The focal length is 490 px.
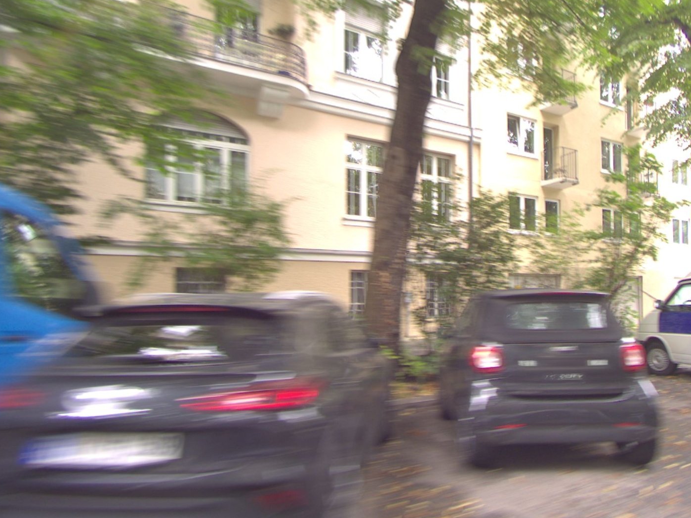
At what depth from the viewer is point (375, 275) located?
770cm

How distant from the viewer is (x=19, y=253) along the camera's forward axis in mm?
3497

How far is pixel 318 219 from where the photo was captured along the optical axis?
13.8 metres

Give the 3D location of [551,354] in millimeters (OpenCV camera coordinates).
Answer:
(1704, 755, 3883)

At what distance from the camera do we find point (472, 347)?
13.6 ft

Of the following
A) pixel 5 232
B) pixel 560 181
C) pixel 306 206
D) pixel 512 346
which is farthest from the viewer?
pixel 560 181

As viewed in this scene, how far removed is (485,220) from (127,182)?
8041 millimetres

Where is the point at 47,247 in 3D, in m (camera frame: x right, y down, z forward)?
(-2.25, -0.08, 3.89)

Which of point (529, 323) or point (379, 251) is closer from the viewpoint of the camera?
point (529, 323)

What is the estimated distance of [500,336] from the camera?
13.3 ft

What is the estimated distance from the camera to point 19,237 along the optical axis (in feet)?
11.6

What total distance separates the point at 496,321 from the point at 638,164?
7.51 meters

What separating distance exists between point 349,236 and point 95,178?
641 cm

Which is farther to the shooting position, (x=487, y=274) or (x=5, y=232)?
(x=487, y=274)

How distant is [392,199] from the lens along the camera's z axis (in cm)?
768

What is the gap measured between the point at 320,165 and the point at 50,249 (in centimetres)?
1035

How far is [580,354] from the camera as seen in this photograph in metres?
3.75

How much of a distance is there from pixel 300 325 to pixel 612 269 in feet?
32.5

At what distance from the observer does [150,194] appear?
1199 centimetres

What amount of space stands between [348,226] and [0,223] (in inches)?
436

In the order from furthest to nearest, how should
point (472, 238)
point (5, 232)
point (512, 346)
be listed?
point (472, 238)
point (512, 346)
point (5, 232)

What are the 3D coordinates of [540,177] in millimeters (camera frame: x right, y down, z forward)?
(7341, -2957, 17844)

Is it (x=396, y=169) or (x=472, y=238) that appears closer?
(x=396, y=169)
